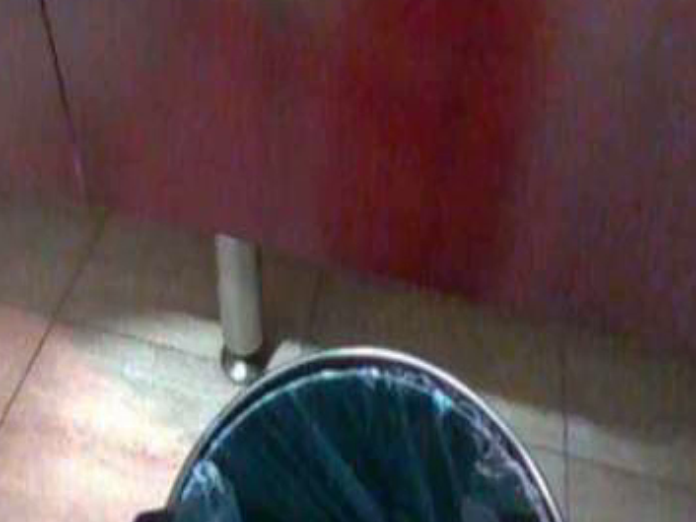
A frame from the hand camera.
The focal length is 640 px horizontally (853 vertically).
<question>Which object, the point at (594, 310) or the point at (560, 73), has more distance to the camera?
[A] the point at (594, 310)
[B] the point at (560, 73)</question>
<answer>A</answer>
<question>Which object, the point at (558, 40) or the point at (231, 377), has more distance to the camera?
[A] the point at (558, 40)
[B] the point at (231, 377)</question>
<answer>B</answer>
<question>What's the depth to the point at (647, 123)?
[A] 11.7 cm
[B] 22.7 cm
[C] 6.0 cm
[D] 44.2 cm</question>
<answer>D</answer>
<question>How far off is the point at (411, 28) from whoever took this picture?
[A] 44.2 cm
[B] 26.1 cm
[C] 126.6 cm
[D] 74.8 cm</question>
<answer>A</answer>
<question>What's the distance from my viewpoint to the point at (415, 140)?
[A] 48.3 cm
[B] 32.7 cm</question>
<answer>A</answer>
<question>Between the point at (558, 40) and the point at (647, 123), what's the distance?
[A] 7.5 cm
[B] 12.9 cm</question>
<answer>A</answer>
